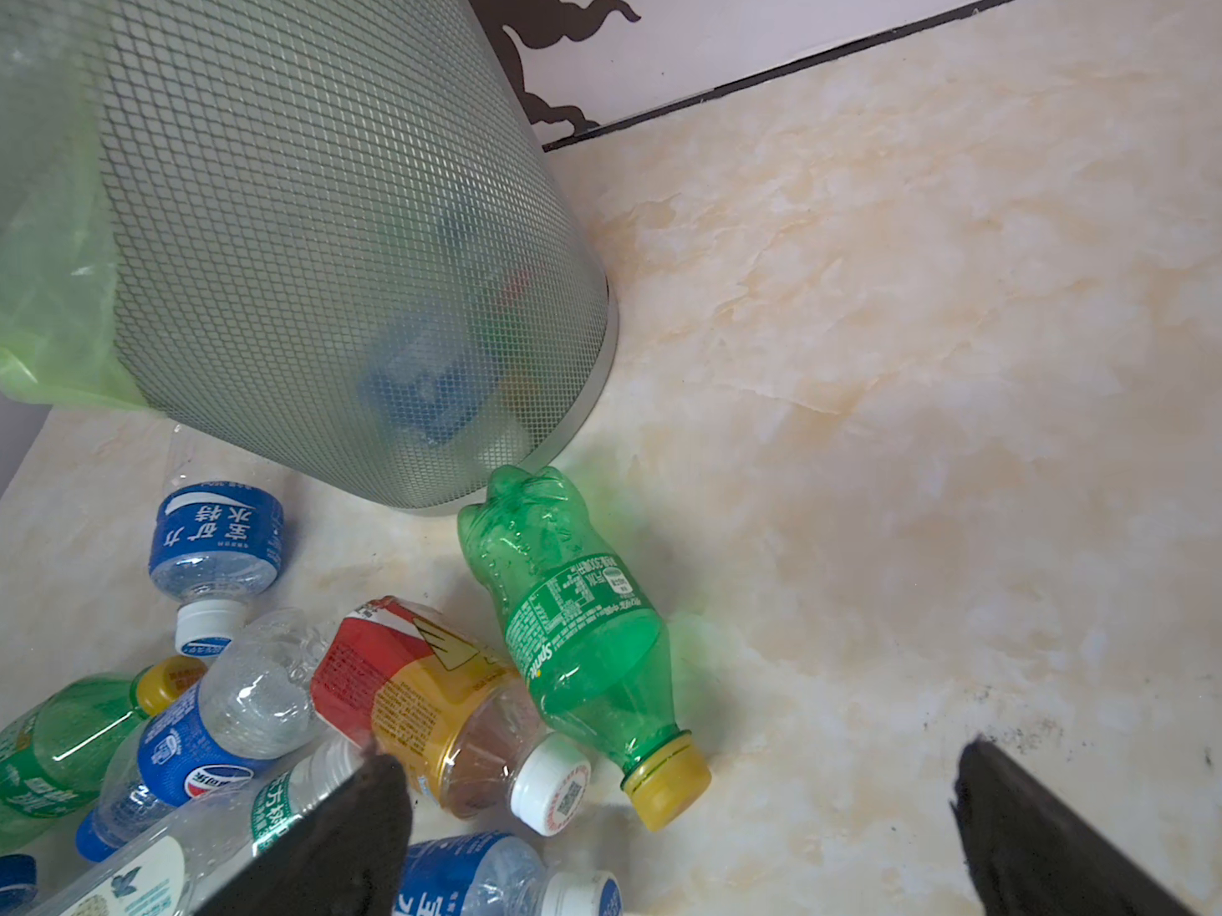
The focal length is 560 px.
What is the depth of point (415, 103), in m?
0.202
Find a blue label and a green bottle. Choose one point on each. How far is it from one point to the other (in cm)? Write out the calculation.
Blue label: pixel (188, 765), depth: about 26.9 cm
Green bottle: pixel (583, 629), depth: about 22.1 cm
Difference across the image: about 21.2 cm
Depth difference = 26.9 - 22.1 = 4.8 cm
Distance = sqrt(difference across the image^2 + depth difference^2) = sqrt(21.2^2 + 4.8^2) = 21.7 cm
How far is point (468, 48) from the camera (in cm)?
22.7
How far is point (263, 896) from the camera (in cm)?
6.5
